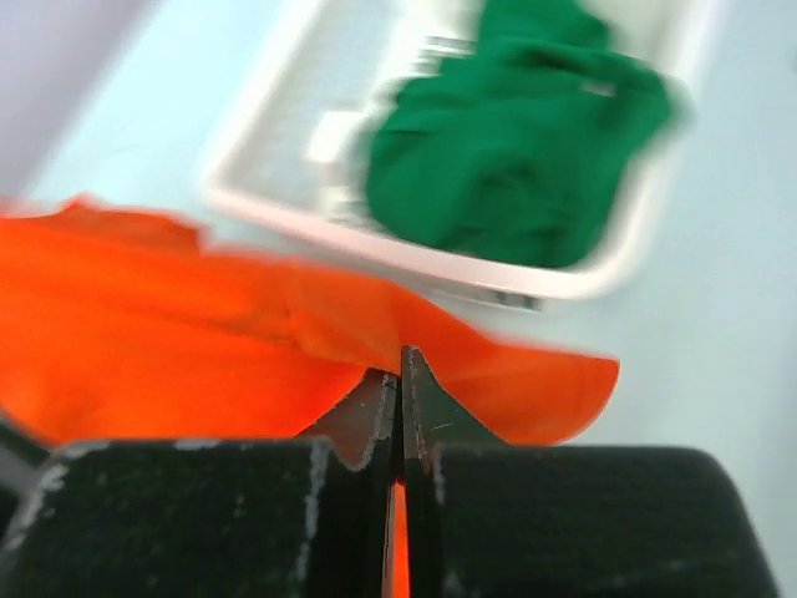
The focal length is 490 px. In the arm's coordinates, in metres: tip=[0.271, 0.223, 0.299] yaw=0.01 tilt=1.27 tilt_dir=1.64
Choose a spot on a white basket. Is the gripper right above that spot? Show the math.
White basket: pixel (333, 52)
Where the gripper would land: (477, 443)
Error right in the image: about -0.106 m
Error up in the image: about 0.356 m
Image right, in the arm's axes = (cos(yaw), sin(yaw)) = (cos(0.01), sin(0.01)) = (1.000, 0.010)
Image up, in the arm's axes = (-sin(yaw), cos(yaw)) = (-0.010, 1.000)
Move = error right * image right + error up * image up = -0.106 * (1.000, 0.010) + 0.356 * (-0.010, 1.000) = (-0.110, 0.355) m
Target = tip + move = (0.271, 0.223) + (-0.110, 0.355) = (0.161, 0.578) m
Length of the move = sqrt((-0.110)^2 + 0.355^2) = 0.372 m
Lined up (within 0.02 m)? 0.372 >= 0.02, so no
